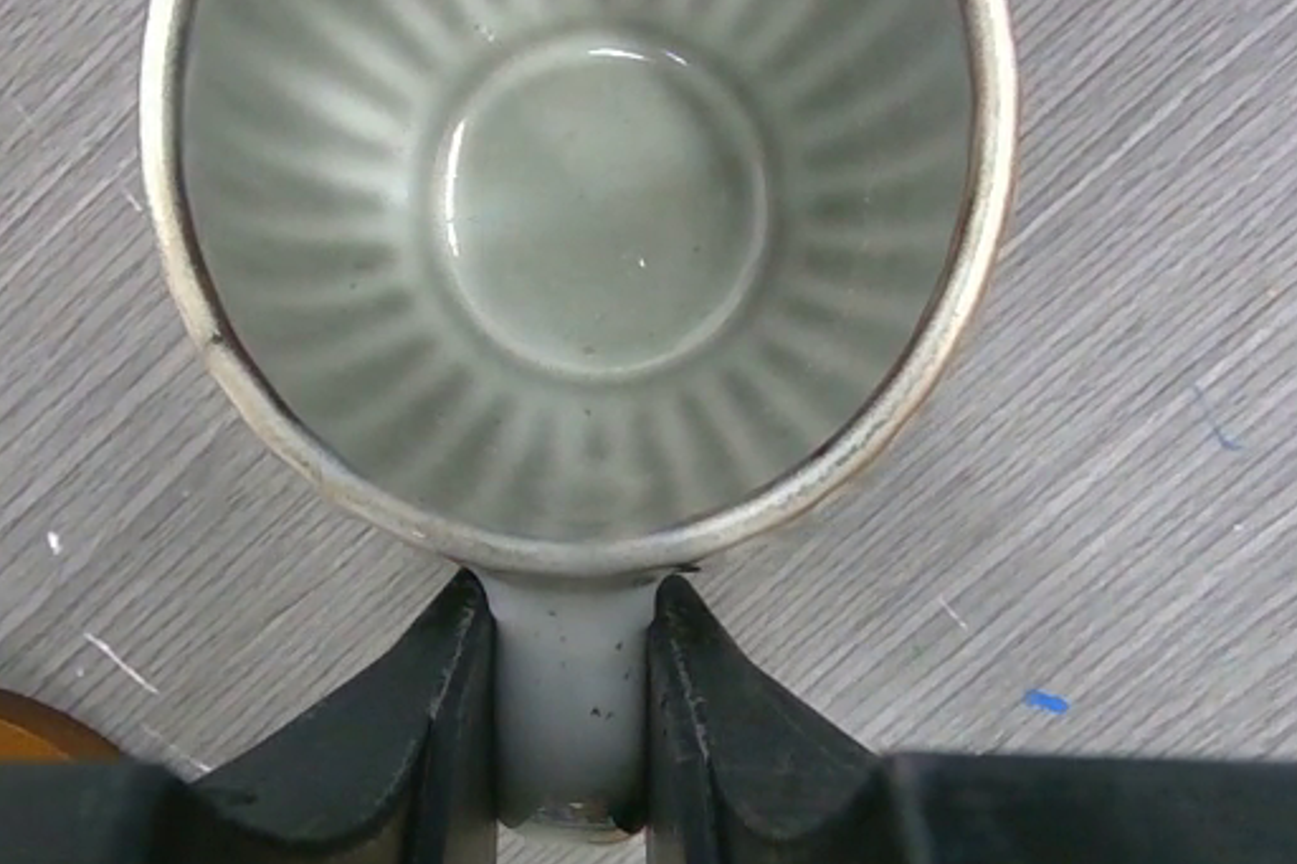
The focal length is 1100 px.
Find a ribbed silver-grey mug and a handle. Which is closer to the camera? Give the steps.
Ribbed silver-grey mug: pixel (581, 100), depth ≈ 14.2 cm
Handle: pixel (566, 624), depth ≈ 11.6 cm
Depths: 11.6 < 14.2
Closer: handle
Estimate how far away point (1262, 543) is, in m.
0.190
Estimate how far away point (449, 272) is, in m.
0.146
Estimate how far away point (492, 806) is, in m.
0.128
